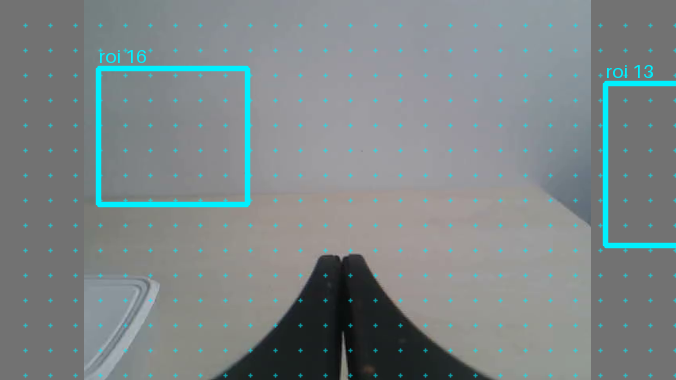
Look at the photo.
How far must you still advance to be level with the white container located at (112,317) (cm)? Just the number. 22.3
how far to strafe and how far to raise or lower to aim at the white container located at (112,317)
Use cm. 22.5 left, 20.1 down
